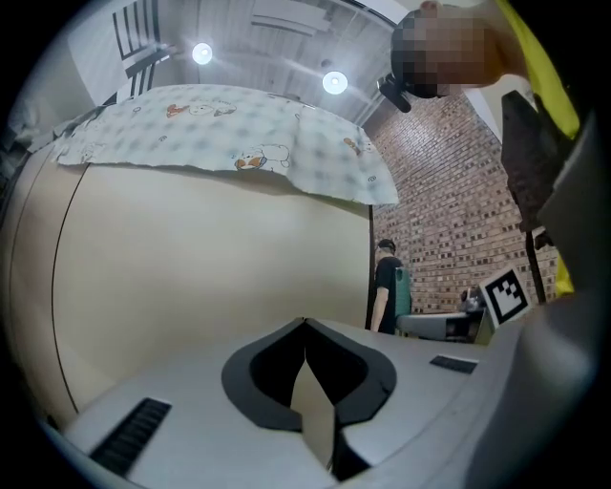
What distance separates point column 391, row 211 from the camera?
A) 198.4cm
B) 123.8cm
A
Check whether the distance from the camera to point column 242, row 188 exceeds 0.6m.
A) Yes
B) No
B
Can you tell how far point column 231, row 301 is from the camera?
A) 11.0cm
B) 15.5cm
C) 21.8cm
C
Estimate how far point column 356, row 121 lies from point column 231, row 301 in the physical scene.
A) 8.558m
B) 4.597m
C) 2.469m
B
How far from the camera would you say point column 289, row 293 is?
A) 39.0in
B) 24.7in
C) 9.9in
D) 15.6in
C
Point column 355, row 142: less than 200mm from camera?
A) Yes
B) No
B
